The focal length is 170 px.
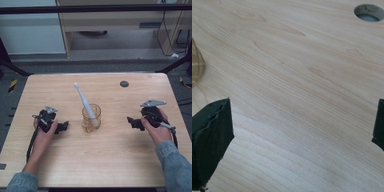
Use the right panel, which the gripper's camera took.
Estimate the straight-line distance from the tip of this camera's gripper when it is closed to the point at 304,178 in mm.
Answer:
79

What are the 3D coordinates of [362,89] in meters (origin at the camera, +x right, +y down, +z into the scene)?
(0.087, -0.008, 0.202)

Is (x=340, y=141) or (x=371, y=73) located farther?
(x=371, y=73)

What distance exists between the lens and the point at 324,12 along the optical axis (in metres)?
0.29

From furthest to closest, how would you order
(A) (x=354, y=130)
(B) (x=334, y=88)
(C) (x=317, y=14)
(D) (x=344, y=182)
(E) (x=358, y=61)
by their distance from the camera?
(C) (x=317, y=14), (E) (x=358, y=61), (B) (x=334, y=88), (A) (x=354, y=130), (D) (x=344, y=182)

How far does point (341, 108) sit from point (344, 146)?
0.04m

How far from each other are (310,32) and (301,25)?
0.02 meters

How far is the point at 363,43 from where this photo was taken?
0.24 metres

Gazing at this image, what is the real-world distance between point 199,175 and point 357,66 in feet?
0.69

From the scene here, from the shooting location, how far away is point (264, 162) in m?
0.16

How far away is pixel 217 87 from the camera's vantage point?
0.21 metres

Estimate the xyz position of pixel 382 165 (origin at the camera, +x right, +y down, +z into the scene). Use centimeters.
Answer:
(8.6, 6.4, 15.7)

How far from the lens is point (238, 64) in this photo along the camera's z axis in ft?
0.75

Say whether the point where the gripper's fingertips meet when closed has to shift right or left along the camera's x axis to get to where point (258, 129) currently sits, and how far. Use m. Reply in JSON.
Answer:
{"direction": "left", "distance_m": 0.040}

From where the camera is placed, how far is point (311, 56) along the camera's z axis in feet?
0.76

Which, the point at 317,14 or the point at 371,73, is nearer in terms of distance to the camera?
the point at 371,73

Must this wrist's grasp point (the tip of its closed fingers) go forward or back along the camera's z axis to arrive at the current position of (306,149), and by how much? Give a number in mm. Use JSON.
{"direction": "forward", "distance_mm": 55}

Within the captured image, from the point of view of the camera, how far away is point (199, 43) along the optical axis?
0.25 metres

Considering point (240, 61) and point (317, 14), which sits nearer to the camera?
point (240, 61)

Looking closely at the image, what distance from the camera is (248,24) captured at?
27.4 centimetres

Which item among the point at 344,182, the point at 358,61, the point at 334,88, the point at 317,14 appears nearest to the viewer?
the point at 344,182

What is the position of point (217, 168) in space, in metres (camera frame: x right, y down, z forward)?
(-0.065, 0.067, 0.160)

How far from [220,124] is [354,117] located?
14.6 cm

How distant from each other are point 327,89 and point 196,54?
0.16 m

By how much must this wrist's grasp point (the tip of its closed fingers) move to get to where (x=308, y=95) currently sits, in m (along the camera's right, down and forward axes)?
(0.014, -0.007, 0.087)

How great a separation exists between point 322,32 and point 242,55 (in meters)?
0.12

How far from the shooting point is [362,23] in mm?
268
